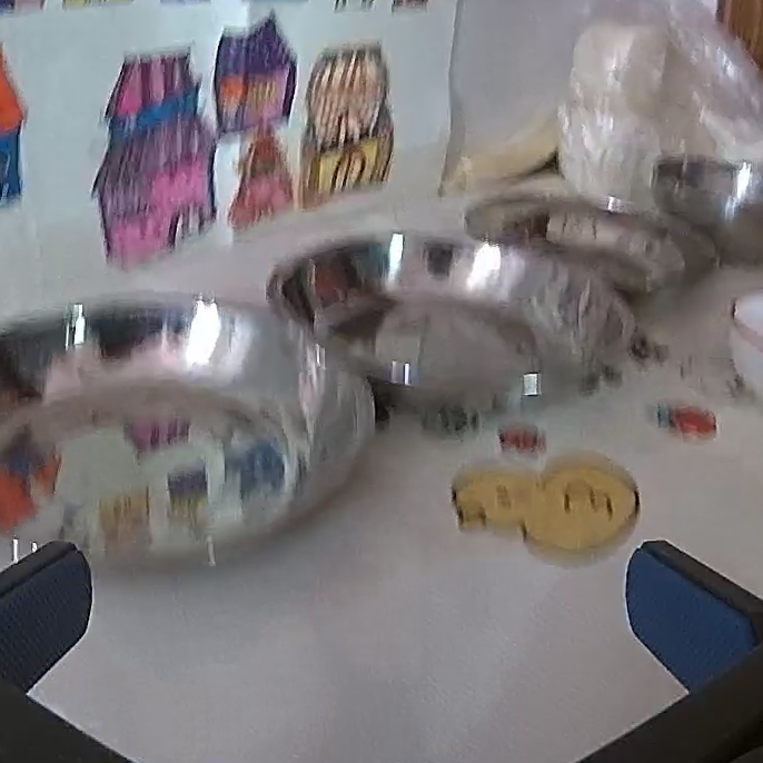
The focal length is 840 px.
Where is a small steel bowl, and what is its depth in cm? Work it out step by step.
Position in the image: (445, 323)
Edges: (279, 309), (628, 341)
Size in pixels = sqrt((628 - 279)^2 + (341 - 309)^2) = 350 px
Actual size: about 14.9 cm
Depth = focal length * actual size / size in pixels = 840 * 14.9 / 350 = 35.8 cm
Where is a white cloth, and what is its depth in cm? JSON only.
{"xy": [383, 640], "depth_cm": 22.6}
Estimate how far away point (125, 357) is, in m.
0.32
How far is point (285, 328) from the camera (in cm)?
31.9
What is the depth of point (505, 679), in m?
0.21
